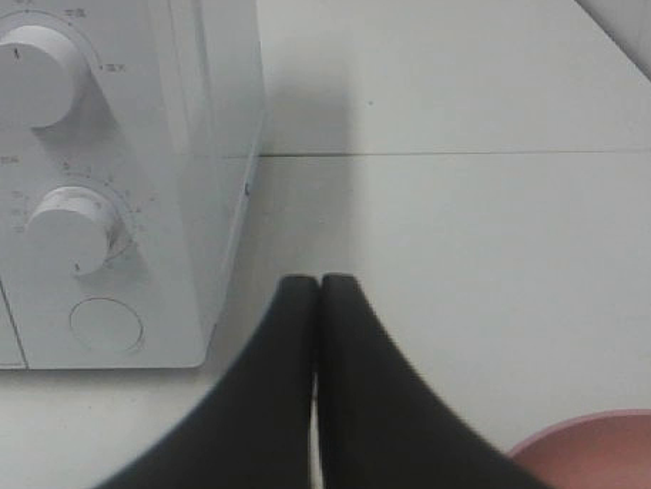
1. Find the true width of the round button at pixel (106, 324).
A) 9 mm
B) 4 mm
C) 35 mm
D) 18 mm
C) 35 mm
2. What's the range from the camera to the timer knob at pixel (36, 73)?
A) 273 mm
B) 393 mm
A) 273 mm
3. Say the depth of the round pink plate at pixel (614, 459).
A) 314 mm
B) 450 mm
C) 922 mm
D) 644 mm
A) 314 mm
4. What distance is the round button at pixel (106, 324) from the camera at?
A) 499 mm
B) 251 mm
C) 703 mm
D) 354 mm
D) 354 mm
